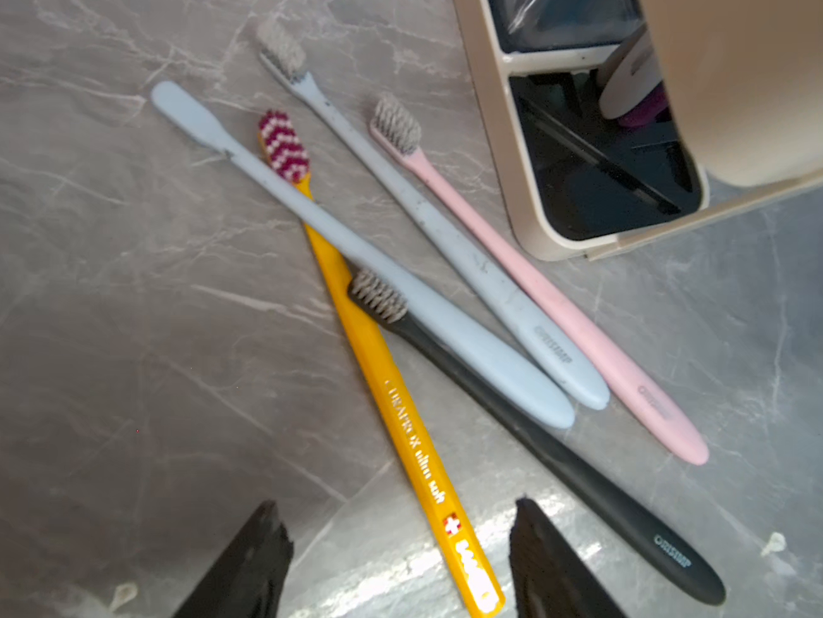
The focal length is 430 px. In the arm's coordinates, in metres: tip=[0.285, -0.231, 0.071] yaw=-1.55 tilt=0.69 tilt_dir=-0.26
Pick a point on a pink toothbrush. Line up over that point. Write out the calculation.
Pink toothbrush: at (558, 307)
Spot straight below the gripper: (364, 466)
Gap right in the picture ~ 0.074 m
Gap up in the picture ~ 0.053 m
Picture right, in the arm's axes = (cos(yaw), sin(yaw)) = (cos(-1.55), sin(-1.55)) = (0.021, -1.000)
Picture up, in the arm's axes = (-sin(yaw), cos(yaw)) = (1.000, 0.021)
Move = gap right * picture right + gap up * picture up = 0.074 * (0.021, -1.000) + 0.053 * (1.000, 0.021) = (0.055, -0.073) m
Target = tip + move = (0.285, -0.231) + (0.055, -0.073) = (0.340, -0.304) m
Distance to move = sqrt(0.055**2 + (-0.073)**2) = 0.091 m
Lined up before the move (within 0.02 m)? 0.091 >= 0.02, so no
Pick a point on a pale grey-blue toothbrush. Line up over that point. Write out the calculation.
Pale grey-blue toothbrush: at (430, 225)
Spot straight below the gripper: (364, 466)
Gap right in the picture ~ 0.022 m
Gap up in the picture ~ 0.082 m
Picture right, in the arm's axes = (cos(yaw), sin(yaw)) = (cos(-1.55), sin(-1.55)) = (0.021, -1.000)
Picture up, in the arm's axes = (-sin(yaw), cos(yaw)) = (1.000, 0.021)
Move = gap right * picture right + gap up * picture up = 0.022 * (0.021, -1.000) + 0.082 * (1.000, 0.021) = (0.082, -0.020) m
Target = tip + move = (0.285, -0.231) + (0.082, -0.020) = (0.367, -0.251) m
Distance to move = sqrt(0.082**2 + (-0.020)**2) = 0.084 m
Lined up before the move (within 0.02 m)? 0.084 >= 0.02, so no
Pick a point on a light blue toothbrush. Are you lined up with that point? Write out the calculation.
Light blue toothbrush: at (411, 294)
Spot straight below the gripper: (364, 466)
Gap right in the picture ~ 0.014 m
Gap up in the picture ~ 0.056 m
Picture right, in the arm's axes = (cos(yaw), sin(yaw)) = (cos(-1.55), sin(-1.55)) = (0.021, -1.000)
Picture up, in the arm's axes = (-sin(yaw), cos(yaw)) = (1.000, 0.021)
Move = gap right * picture right + gap up * picture up = 0.014 * (0.021, -1.000) + 0.056 * (1.000, 0.021) = (0.056, -0.013) m
Target = tip + move = (0.285, -0.231) + (0.056, -0.013) = (0.341, -0.244) m
Distance to move = sqrt(0.056**2 + (-0.013)**2) = 0.057 m
Lined up (within 0.02 m)? 0.057 >= 0.02, so no
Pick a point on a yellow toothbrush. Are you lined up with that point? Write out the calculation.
Yellow toothbrush: at (398, 403)
Spot straight below the gripper: (364, 466)
Gap right in the picture ~ 0.009 m
Gap up in the picture ~ 0.021 m
Picture right, in the arm's axes = (cos(yaw), sin(yaw)) = (cos(-1.55), sin(-1.55)) = (0.021, -1.000)
Picture up, in the arm's axes = (-sin(yaw), cos(yaw)) = (1.000, 0.021)
Move = gap right * picture right + gap up * picture up = 0.009 * (0.021, -1.000) + 0.021 * (1.000, 0.021) = (0.021, -0.009) m
Target = tip + move = (0.285, -0.231) + (0.021, -0.009) = (0.306, -0.240) m
Distance to move = sqrt(0.021**2 + (-0.009)**2) = 0.023 m
Lined up (within 0.02 m)? 0.023 >= 0.02, so no
